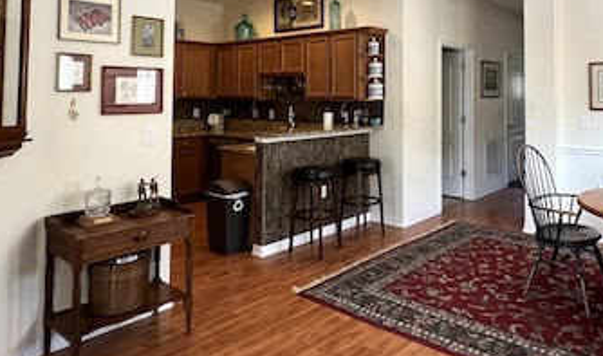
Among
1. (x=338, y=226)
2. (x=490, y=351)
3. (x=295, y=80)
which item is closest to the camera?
(x=490, y=351)

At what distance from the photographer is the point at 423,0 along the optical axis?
4.72 meters

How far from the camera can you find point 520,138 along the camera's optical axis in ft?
22.2

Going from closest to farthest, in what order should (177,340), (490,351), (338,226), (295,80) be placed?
(490,351), (177,340), (338,226), (295,80)

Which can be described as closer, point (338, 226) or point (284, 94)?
point (338, 226)

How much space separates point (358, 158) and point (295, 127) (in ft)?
4.28

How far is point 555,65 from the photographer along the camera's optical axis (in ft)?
13.1

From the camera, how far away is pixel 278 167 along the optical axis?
4.22 m

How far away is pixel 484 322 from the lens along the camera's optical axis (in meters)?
2.67

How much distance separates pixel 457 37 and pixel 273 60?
2362 mm

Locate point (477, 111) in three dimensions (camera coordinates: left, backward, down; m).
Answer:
(-2.48, -5.77, -0.94)

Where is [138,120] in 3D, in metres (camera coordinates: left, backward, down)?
(0.98, -3.01, -0.38)

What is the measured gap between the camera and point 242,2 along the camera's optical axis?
6.36 meters

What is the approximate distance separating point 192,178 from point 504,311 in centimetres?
469

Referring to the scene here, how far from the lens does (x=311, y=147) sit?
4.45 metres

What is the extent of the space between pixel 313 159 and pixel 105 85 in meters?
2.11

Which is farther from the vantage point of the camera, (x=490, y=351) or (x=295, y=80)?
(x=295, y=80)

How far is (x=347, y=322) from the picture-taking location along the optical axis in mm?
2861

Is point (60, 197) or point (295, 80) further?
point (295, 80)

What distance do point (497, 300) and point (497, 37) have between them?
4544 mm

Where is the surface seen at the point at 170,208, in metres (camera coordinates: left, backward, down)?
(0.75, -2.93, 0.17)

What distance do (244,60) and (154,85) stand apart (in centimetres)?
314

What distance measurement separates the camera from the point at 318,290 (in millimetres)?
3360
